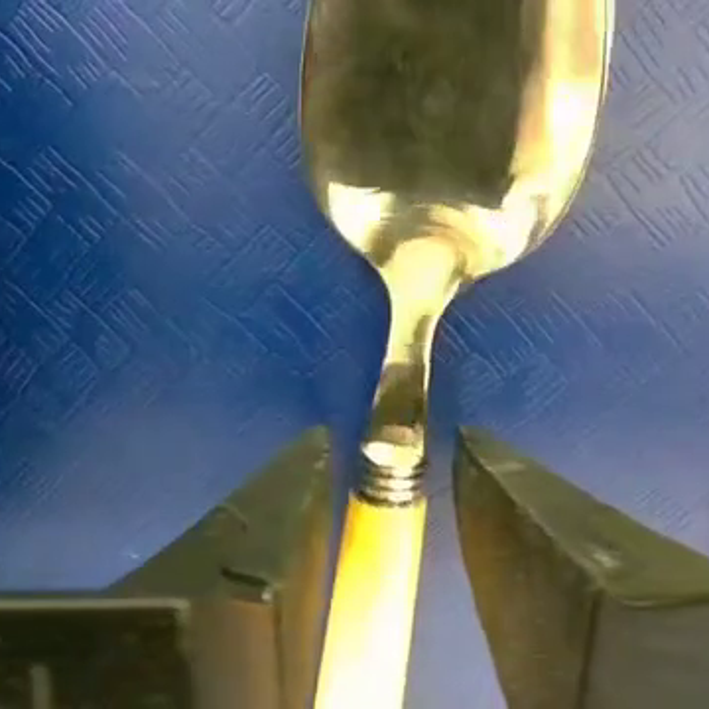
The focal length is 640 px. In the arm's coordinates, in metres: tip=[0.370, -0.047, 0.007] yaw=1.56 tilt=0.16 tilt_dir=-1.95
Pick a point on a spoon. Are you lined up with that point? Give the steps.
Spoon: at (451, 85)
Spot straight below the gripper: (406, 460)
Offset right in the image ≈ 0.005 m
Offset up in the image ≈ 0.058 m
Image right, in the arm's axes = (cos(yaw), sin(yaw)) = (cos(1.56), sin(1.56)) = (0.011, 1.000)
Image up, in the arm's axes = (-sin(yaw), cos(yaw)) = (-1.000, 0.011)
Move = offset right × image right + offset up × image up = 0.005 × (0.011, 1.000) + 0.058 × (-1.000, 0.011) = (-0.058, 0.006) m
Goal = tip + move = (0.370, -0.047) + (-0.058, 0.006) = (0.312, -0.041) m
Distance to move = √((-0.058)² + 0.006²) = 0.058 m
Lined up (within 0.02 m)? 0.058 ≥ 0.02, so no
